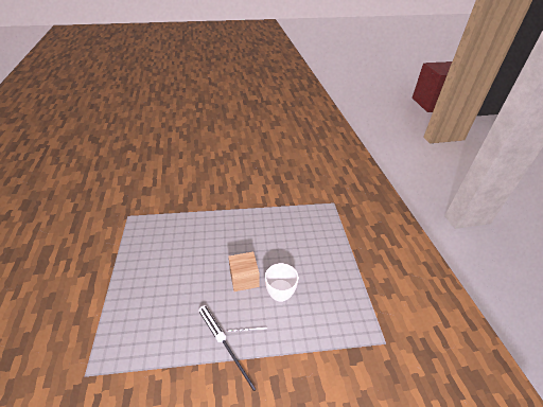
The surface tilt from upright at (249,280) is 0 degrees.
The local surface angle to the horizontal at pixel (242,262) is 0 degrees.
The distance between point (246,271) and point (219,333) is 0.10 m.
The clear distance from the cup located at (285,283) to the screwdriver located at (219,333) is 0.09 m.
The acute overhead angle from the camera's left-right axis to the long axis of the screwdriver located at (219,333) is 54 degrees.
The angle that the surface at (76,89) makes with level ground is 0 degrees.
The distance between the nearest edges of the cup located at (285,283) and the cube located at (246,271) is 0.01 m.
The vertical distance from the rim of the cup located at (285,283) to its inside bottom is 0.03 m.
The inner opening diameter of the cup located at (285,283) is 0.05 m.
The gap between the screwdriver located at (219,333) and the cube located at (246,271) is 0.05 m.
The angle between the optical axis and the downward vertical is 47 degrees.
